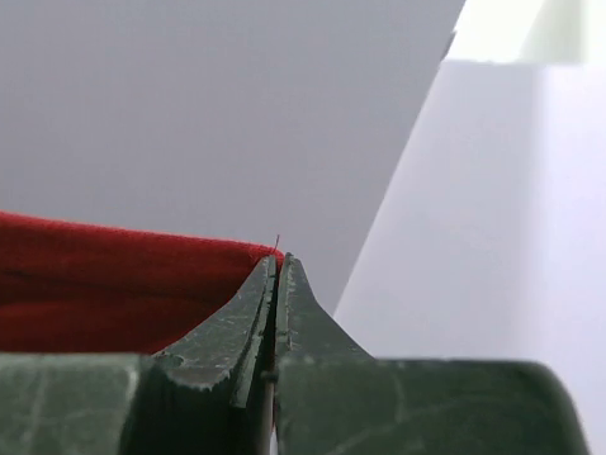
<question>Compared to the point at (538, 254), how much farther from the lens is the point at (443, 146)?</question>
<answer>5.3 inches</answer>
<question>If I'm looking through this camera, how far away is the point at (34, 119)?</question>
<answer>30.2 inches</answer>
<question>Camera-to-point at (358, 241) range?</question>
<answer>35.4 inches</answer>
<question>Find the difference in distance from the camera, the point at (167, 71) versus the point at (180, 303).</question>
<answer>23.6 inches</answer>
<question>Quick check: how far is the point at (443, 146) from the point at (167, 71)?</question>
<answer>18.3 inches</answer>
<question>Distance of the point at (365, 242) from camera < 70 inches?</question>
<answer>yep</answer>
<question>Could you tell me how far apart the point at (365, 242) and the point at (34, 119) really are?</question>
<answer>22.9 inches</answer>
